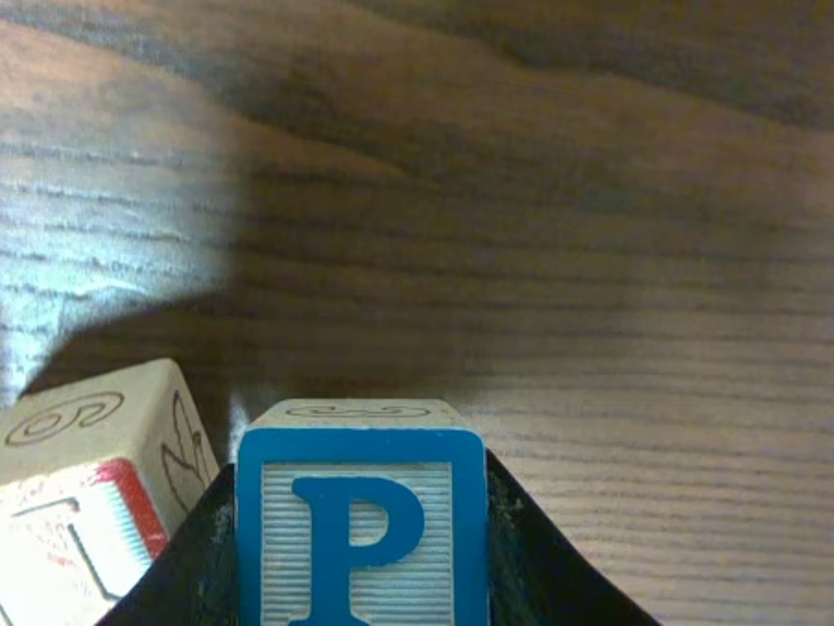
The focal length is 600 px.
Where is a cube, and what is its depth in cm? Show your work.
Position in the image: (360, 469)
Opposite edges: (237, 513), (486, 513)
Apparent size = 486 - 237 = 249 px
Real size ~ 3.1 cm
Depth = focal length * real size / apparent size = 600 * 3.1 / 249 = 7.5 cm
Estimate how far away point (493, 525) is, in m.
0.073
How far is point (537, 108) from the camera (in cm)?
9.7
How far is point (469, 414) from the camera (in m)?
0.112
